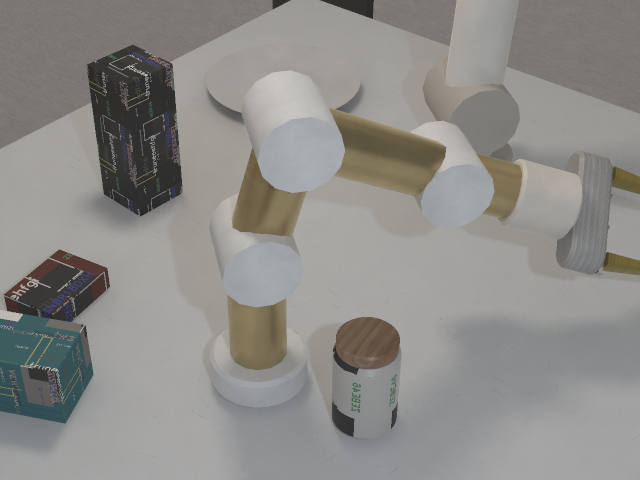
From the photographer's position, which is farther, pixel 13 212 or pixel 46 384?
pixel 13 212

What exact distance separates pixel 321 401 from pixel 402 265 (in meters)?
0.236

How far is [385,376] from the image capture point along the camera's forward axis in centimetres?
97.4

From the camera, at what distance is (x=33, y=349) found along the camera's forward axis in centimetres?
101.9

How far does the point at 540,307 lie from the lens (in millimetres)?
1182

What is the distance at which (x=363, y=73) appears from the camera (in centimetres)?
160.2

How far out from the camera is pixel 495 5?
1.221 meters

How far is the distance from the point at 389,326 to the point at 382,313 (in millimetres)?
178

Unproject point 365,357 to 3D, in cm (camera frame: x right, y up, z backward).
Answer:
(4.1, -10.5, -96.1)

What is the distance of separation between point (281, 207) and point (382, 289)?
0.977 feet

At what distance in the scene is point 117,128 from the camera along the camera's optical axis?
4.101ft

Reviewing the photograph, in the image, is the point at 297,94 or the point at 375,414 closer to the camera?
the point at 297,94

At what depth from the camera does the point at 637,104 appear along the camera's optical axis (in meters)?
3.404

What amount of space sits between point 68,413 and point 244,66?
2.333ft

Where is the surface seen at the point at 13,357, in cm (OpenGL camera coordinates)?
(-28.8, -11.1, -101.0)

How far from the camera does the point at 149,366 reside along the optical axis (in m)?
1.101

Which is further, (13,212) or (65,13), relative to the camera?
(65,13)

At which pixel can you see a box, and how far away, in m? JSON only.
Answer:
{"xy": [136, 128], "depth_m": 1.238}
